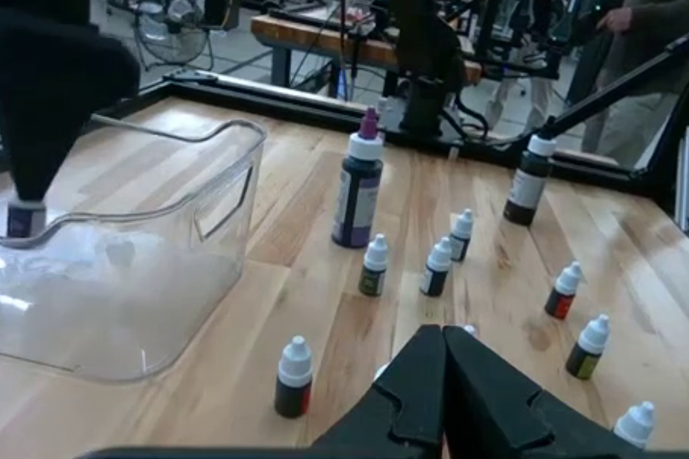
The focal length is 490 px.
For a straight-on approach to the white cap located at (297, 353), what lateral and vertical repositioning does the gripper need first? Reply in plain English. To point right at the white cap located at (297, 353), I need to shift 6.5 centimetres left and 7.2 centimetres down.
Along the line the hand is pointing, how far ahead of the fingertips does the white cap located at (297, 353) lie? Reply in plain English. The forward distance from the fingertips along the approach axis to the white cap located at (297, 353) is 12.3 centimetres.
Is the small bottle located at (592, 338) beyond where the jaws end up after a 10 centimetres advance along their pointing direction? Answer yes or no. yes
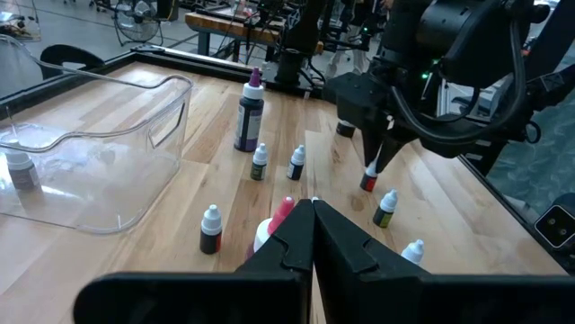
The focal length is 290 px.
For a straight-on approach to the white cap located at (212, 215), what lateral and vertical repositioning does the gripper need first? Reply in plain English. To point right at the white cap located at (212, 215), I need to shift 7.6 centimetres left and 6.9 centimetres down.
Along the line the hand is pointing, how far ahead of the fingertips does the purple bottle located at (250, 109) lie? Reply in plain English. The forward distance from the fingertips along the approach axis to the purple bottle located at (250, 109) is 30.3 centimetres.
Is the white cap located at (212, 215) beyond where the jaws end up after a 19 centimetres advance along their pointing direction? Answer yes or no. no
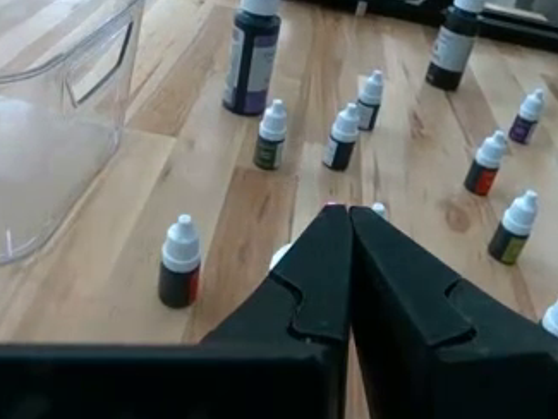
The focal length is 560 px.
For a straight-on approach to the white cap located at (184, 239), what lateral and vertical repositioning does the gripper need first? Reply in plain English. To point right at the white cap located at (184, 239), I need to shift 6.5 centimetres left and 7.2 centimetres down.
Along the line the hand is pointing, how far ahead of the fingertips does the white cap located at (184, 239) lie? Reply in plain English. The forward distance from the fingertips along the approach axis to the white cap located at (184, 239) is 12.2 centimetres.
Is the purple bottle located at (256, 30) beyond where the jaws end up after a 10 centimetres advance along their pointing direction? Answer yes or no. yes
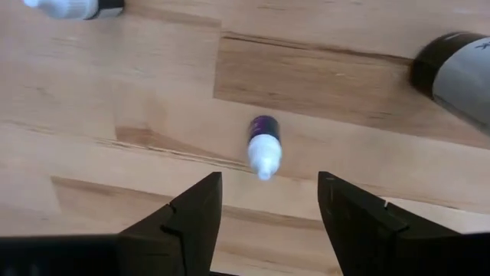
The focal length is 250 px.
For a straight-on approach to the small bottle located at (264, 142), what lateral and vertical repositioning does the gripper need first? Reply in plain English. To point right at the small bottle located at (264, 142), I need to shift 0.1 centimetres left and 0.9 centimetres up.
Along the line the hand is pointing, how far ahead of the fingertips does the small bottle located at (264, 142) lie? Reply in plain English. The forward distance from the fingertips along the approach axis to the small bottle located at (264, 142) is 2.4 centimetres.
